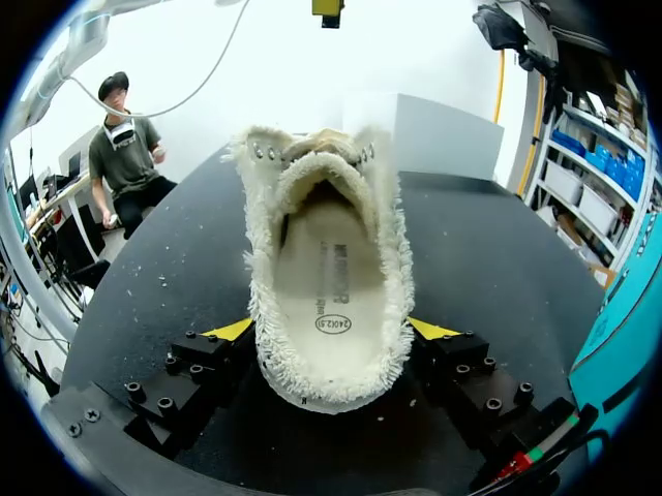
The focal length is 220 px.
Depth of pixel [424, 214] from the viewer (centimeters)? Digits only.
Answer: 24.2
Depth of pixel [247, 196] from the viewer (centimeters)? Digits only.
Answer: 10.2
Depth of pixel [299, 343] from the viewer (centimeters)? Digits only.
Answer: 9.3
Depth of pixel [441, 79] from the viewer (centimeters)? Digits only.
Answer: 115.7
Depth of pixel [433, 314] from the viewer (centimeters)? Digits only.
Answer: 13.2
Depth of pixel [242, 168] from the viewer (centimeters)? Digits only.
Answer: 10.0
